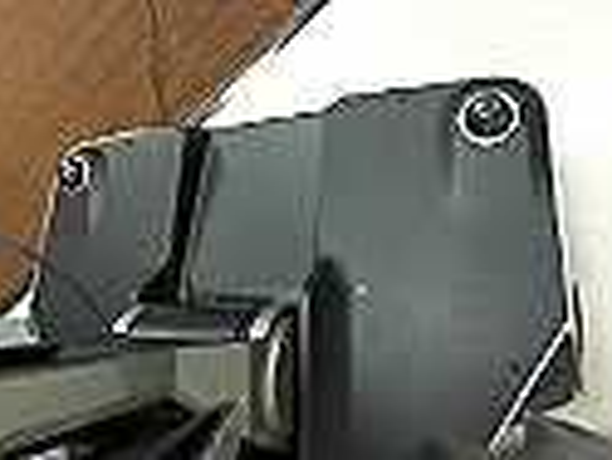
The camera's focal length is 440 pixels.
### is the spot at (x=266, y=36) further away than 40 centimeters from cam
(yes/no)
Yes.

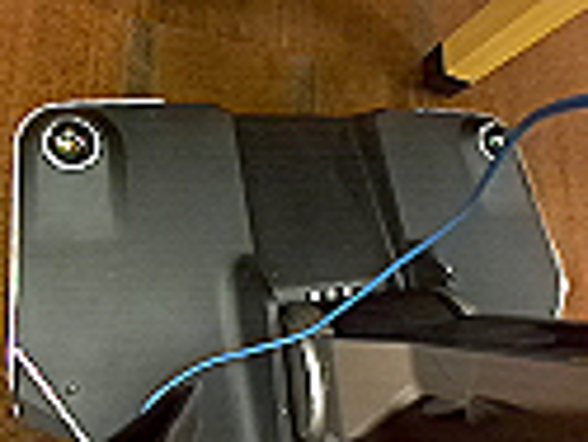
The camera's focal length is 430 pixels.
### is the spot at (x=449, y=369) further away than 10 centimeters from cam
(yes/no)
Yes.

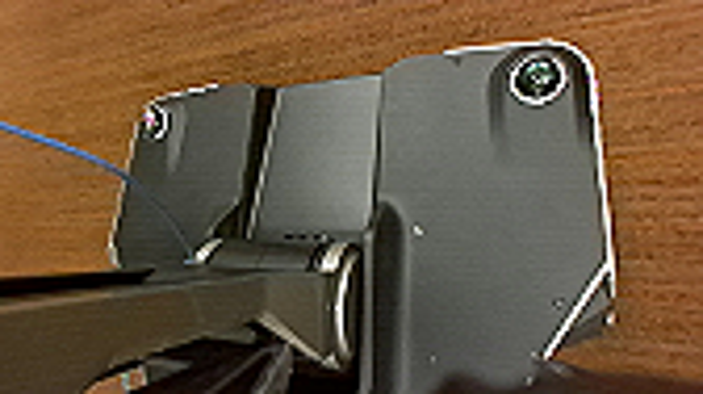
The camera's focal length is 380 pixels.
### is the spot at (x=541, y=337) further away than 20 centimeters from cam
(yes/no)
Yes.

